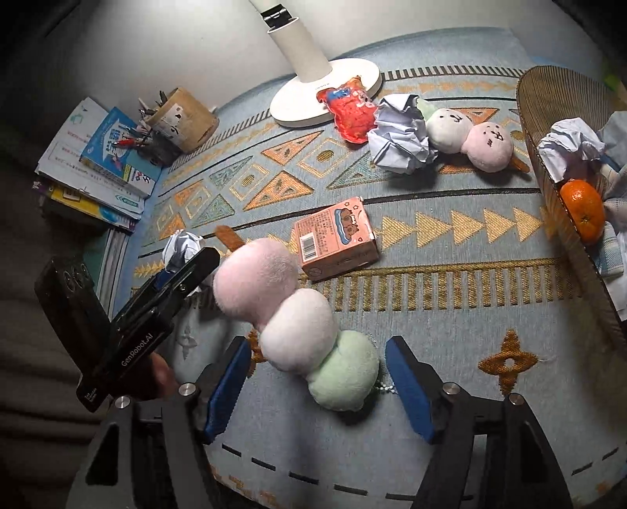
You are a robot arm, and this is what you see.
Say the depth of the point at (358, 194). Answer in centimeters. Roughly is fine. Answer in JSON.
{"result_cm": 19}
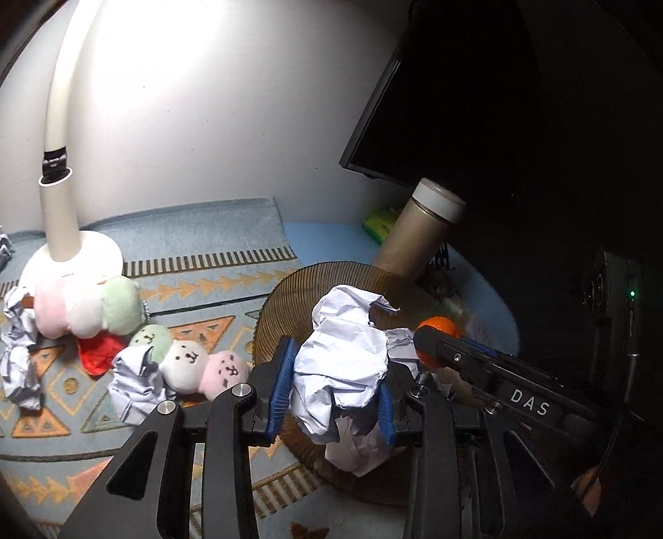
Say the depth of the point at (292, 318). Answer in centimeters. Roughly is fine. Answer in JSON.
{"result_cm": 25}
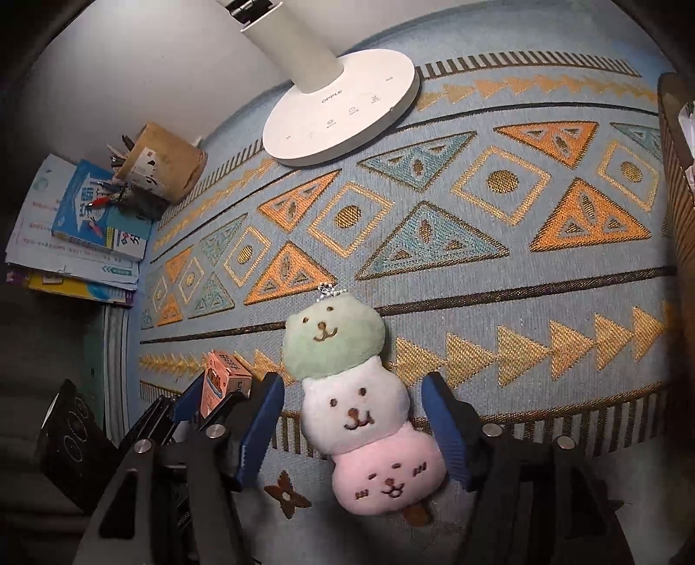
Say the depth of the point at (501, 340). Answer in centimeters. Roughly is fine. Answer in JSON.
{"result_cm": 11}
